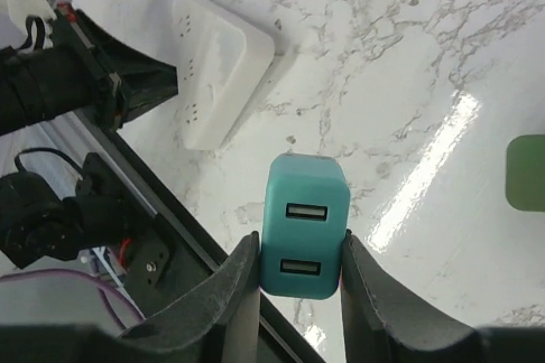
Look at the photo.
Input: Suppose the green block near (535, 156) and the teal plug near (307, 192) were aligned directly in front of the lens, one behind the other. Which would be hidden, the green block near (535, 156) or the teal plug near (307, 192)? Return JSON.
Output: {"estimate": "the green block"}
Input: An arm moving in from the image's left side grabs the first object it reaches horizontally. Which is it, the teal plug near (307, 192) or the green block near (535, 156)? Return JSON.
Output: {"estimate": "the teal plug"}
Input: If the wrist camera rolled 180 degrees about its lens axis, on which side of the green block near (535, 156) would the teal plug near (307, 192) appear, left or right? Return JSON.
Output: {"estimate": "right"}
